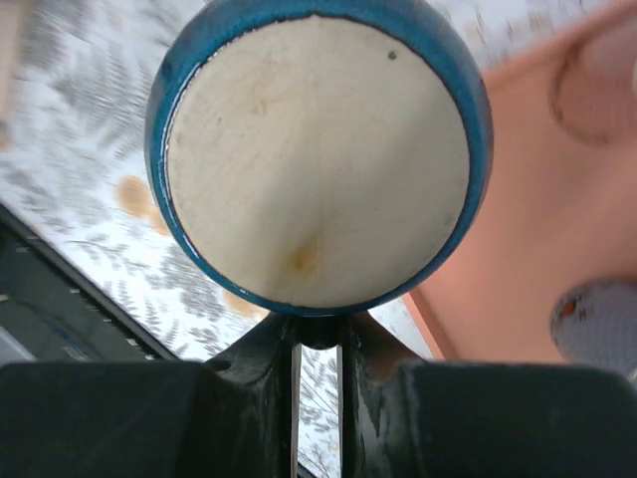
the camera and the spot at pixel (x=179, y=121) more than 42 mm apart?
yes
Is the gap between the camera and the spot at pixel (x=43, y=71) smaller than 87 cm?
yes
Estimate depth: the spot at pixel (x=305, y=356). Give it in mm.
Around 370 mm.
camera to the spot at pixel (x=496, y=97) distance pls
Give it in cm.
Maybe 26.8 cm.
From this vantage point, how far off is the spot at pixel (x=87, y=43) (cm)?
36.0 cm, roughly.
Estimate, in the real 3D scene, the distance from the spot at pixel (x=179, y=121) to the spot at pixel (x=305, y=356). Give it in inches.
Best guess: 12.5 in.
